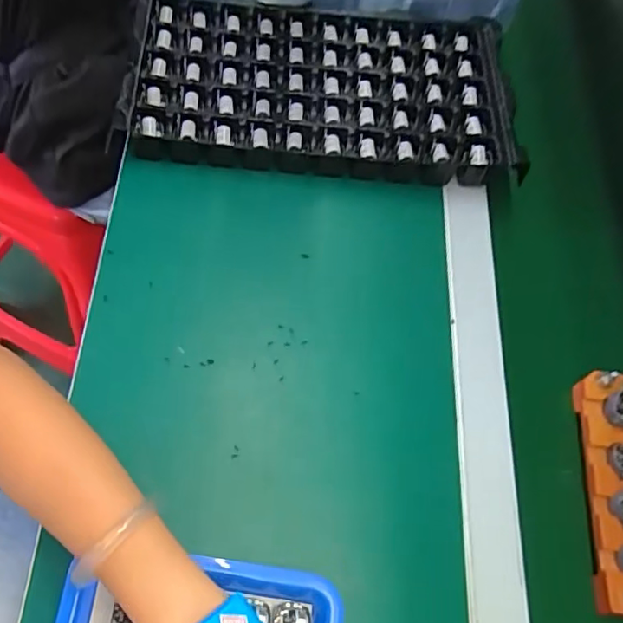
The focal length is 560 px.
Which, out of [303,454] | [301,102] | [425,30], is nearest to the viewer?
[303,454]

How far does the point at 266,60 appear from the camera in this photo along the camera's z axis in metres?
0.603

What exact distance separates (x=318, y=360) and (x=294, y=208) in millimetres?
150

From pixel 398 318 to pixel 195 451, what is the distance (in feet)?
0.667

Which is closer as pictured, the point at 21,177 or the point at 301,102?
the point at 301,102

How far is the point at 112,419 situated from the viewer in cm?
38.7

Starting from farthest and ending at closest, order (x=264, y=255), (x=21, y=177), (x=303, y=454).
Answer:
(x=21, y=177), (x=264, y=255), (x=303, y=454)

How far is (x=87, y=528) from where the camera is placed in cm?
26.2

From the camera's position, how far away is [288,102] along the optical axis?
22.50 inches

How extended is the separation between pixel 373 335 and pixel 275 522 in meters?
0.176

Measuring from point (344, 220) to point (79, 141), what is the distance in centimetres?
33.4

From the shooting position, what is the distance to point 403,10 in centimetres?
66.3

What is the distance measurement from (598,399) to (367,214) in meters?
0.243

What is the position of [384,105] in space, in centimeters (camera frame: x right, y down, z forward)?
(5.8, -18.0, 59.1)

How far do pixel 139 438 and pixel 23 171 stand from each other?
524 millimetres

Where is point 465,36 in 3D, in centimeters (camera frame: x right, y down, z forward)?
(13.9, -25.5, 65.7)

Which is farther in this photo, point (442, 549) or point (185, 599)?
point (442, 549)

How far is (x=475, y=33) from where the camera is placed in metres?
0.660

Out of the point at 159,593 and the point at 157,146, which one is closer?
the point at 159,593

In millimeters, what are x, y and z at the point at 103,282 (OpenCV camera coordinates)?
(-173, -22, 454)

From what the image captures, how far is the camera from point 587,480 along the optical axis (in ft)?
1.458

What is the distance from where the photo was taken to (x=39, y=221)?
797mm

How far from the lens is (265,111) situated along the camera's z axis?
565 mm
